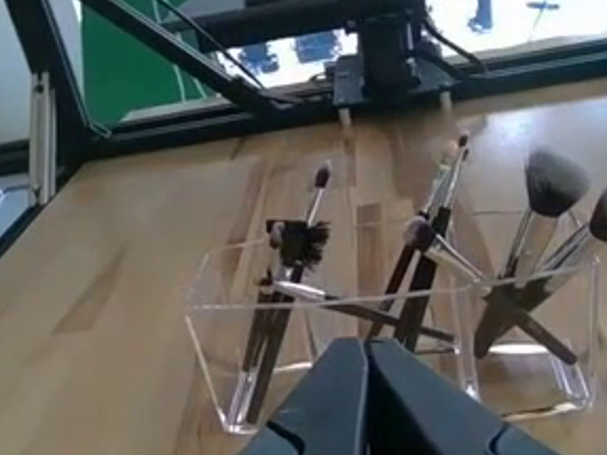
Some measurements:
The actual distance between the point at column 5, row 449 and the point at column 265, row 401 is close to fifteen centimetres.
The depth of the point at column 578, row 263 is twenty-eight centimetres.
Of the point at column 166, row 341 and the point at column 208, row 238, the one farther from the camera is the point at column 208, row 238.
